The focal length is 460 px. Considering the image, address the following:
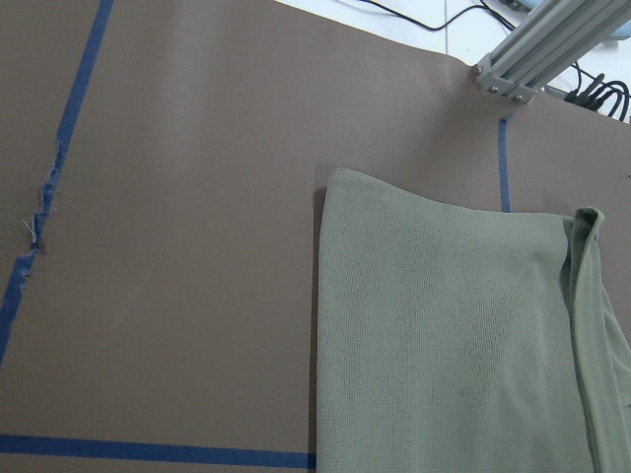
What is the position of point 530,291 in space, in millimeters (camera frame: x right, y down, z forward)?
(204, 49, 435)

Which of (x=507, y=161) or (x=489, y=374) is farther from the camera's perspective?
(x=507, y=161)

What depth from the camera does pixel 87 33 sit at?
1.208 ft

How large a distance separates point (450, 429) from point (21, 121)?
397mm

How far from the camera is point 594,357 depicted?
43.6 centimetres

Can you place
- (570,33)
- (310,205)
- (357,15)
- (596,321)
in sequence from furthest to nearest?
1. (357,15)
2. (596,321)
3. (570,33)
4. (310,205)

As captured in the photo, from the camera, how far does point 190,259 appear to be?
33.9 centimetres

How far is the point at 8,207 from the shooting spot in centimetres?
30.9

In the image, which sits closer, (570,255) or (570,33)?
(570,33)

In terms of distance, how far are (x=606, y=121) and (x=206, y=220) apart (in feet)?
1.652

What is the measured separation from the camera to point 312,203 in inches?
15.25

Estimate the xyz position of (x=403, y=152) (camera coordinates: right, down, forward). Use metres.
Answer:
(0.084, -0.083, 0.438)

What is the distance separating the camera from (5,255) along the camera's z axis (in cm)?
30.0

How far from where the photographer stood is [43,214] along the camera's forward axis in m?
0.315

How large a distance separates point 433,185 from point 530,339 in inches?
6.54

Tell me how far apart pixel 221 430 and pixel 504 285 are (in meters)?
0.280

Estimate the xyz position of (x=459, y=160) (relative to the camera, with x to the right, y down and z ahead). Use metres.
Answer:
(0.144, -0.079, 0.458)

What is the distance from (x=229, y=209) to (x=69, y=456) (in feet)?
0.639

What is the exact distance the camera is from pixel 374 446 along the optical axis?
1.108 feet

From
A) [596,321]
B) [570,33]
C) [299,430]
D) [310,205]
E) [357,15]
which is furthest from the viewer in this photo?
[357,15]

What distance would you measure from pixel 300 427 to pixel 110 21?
1.169 feet

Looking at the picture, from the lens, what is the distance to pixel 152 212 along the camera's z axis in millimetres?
340
